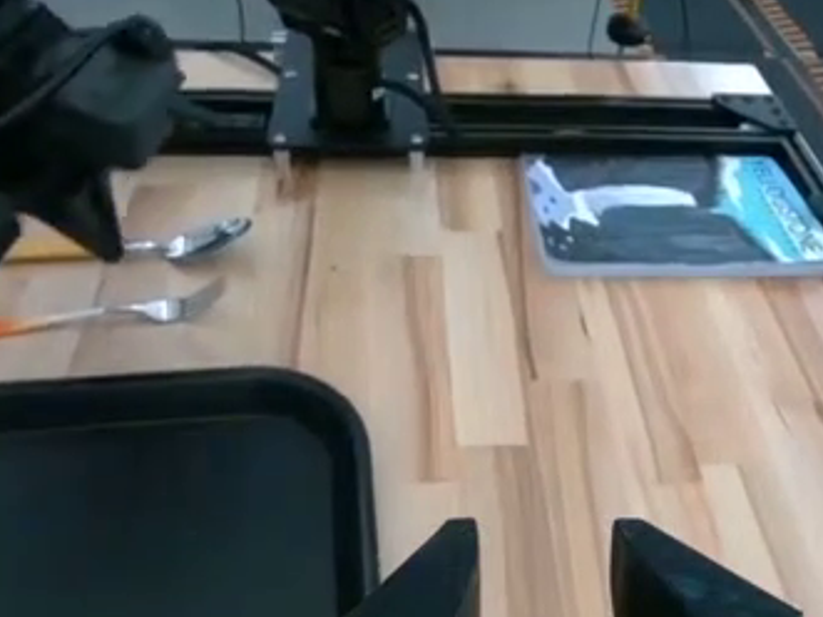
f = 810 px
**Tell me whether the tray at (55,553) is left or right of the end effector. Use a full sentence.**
Relative to the end effector, the tray falls on the left.

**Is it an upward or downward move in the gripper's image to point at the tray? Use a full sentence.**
In the wrist camera frame, the gripper points at the tray by going down.

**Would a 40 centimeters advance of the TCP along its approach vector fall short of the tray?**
Nope

